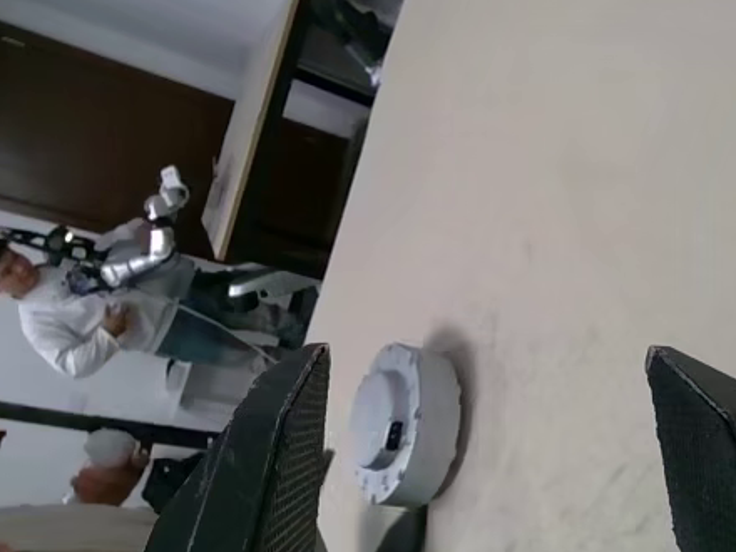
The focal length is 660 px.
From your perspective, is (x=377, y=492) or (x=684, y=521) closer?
(x=684, y=521)

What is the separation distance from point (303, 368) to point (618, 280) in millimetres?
177

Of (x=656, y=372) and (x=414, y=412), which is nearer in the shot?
(x=656, y=372)

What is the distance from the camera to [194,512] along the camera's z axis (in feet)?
0.239

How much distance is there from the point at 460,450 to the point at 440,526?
3.8 cm

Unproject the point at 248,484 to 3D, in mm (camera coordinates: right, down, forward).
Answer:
(-13, 23, 73)

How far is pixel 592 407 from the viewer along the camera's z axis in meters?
0.239

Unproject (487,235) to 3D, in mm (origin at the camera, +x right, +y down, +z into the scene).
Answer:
(64, -22, 346)

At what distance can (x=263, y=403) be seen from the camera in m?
0.087

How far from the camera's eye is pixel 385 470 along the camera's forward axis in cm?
33.7

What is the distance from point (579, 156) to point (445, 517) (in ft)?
0.604

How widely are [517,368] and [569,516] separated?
73 mm

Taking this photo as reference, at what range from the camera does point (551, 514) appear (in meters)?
0.248

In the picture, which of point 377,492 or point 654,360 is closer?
point 654,360

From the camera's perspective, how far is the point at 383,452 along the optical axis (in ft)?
1.098

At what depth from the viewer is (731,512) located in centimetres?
7.4

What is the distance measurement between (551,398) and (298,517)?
0.199m

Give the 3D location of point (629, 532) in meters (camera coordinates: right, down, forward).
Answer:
(0.084, 0.083, 0.206)

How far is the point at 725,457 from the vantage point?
0.075 m

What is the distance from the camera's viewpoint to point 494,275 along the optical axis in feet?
1.083

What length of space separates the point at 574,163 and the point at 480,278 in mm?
83
